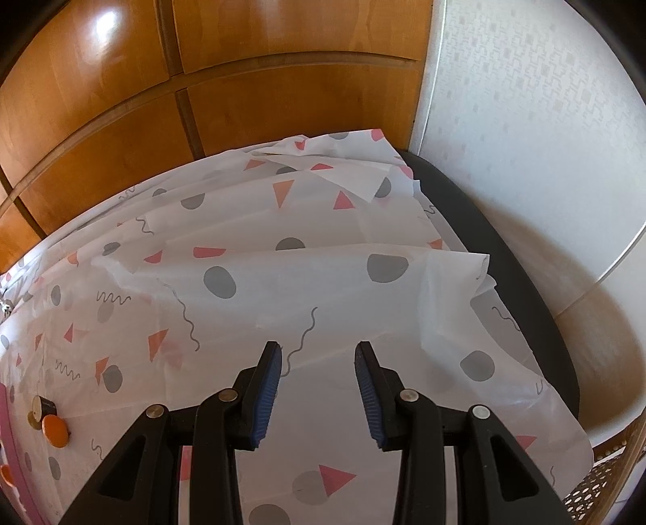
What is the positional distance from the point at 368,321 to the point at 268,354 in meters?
0.106

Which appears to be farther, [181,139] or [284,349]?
[181,139]

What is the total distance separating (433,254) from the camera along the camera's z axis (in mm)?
167

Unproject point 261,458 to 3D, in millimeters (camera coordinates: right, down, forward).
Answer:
(-41, 128, 144)

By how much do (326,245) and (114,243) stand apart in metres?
0.262

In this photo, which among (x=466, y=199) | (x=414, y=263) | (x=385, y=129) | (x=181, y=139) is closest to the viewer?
(x=414, y=263)

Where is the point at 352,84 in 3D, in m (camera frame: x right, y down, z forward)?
(0.052, -0.299, 0.287)

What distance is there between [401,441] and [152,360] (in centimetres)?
21.4

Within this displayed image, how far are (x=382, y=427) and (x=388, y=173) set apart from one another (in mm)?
278

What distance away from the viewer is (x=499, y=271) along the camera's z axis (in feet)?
0.779

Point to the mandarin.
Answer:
(56, 430)

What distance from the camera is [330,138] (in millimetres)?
273

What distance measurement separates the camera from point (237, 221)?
25.5 cm

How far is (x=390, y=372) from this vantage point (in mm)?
91

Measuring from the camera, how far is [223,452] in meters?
0.051

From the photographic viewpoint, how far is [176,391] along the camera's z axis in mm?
168

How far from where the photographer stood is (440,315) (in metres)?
0.167

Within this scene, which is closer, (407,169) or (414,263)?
(414,263)
